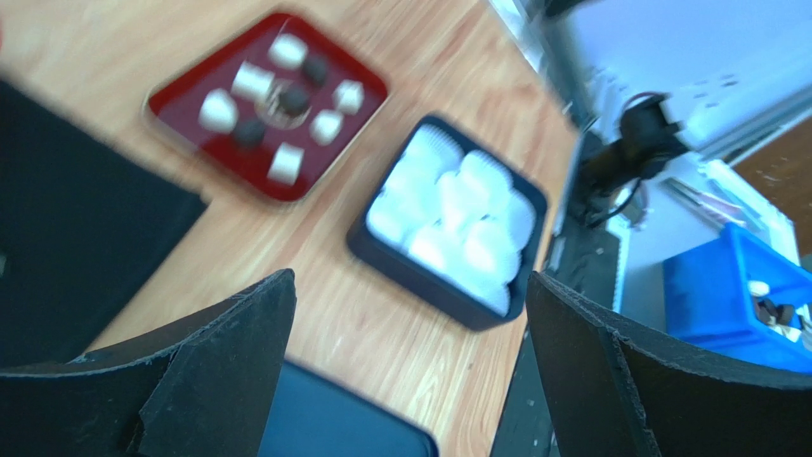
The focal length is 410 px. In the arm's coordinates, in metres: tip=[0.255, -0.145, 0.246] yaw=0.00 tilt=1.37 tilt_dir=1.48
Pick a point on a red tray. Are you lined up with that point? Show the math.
Red tray: pixel (162, 99)
Where the gripper would land if lowered vertically: (294, 374)
Offset right in the image ≈ -0.155 m
Offset up in the image ≈ 0.229 m
Image right, in the arm's axes = (cos(yaw), sin(yaw)) = (cos(0.00), sin(0.00)) = (1.000, 0.000)
Image up, in the arm's axes = (-sin(yaw), cos(yaw)) = (0.000, 1.000)
Move = offset right × image right + offset up × image up = -0.155 × (1.000, 0.000) + 0.229 × (0.000, 1.000) = (-0.155, 0.229) m
Target = tip + move = (0.255, -0.145) + (-0.155, 0.229) = (0.100, 0.084) m
Length of the move = √((-0.155)² + 0.229²) = 0.277 m
Lined up (within 0.02 m)? 0.277 ≥ 0.02, so no
